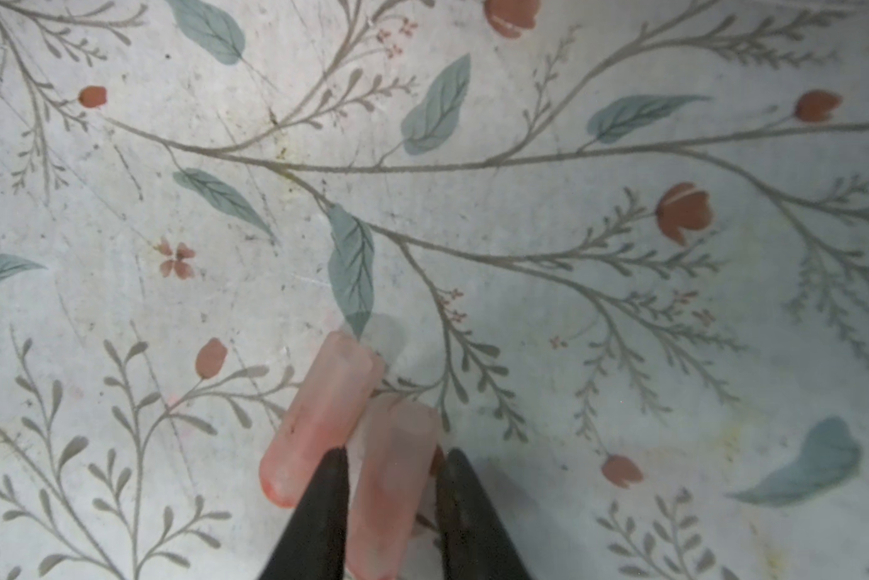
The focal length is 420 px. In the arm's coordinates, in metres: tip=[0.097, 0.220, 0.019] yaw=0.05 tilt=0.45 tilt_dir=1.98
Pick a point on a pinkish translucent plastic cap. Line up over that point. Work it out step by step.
Pinkish translucent plastic cap: at (387, 504)
Going straight down, the gripper lands at: (394, 462)
Gap right in the image: about -0.001 m
Gap up in the image: about -0.009 m
Image right, in the arm's axes = (cos(yaw), sin(yaw)) = (cos(0.05), sin(0.05)) = (0.999, 0.050)
Image up, in the arm's axes = (-sin(yaw), cos(yaw)) = (-0.050, 0.999)
Move = gap right * image right + gap up * image up = -0.001 * (0.999, 0.050) + (-0.009) * (-0.050, 0.999) = (-0.001, -0.009) m
New position = tip + move = (0.097, 0.220) + (-0.001, -0.009) = (0.096, 0.211) m
Distance to move = sqrt((-0.001)^2 + (-0.009)^2) = 0.009 m
Lined up to begin with (within 0.02 m)? 0.009 < 0.02, so yes
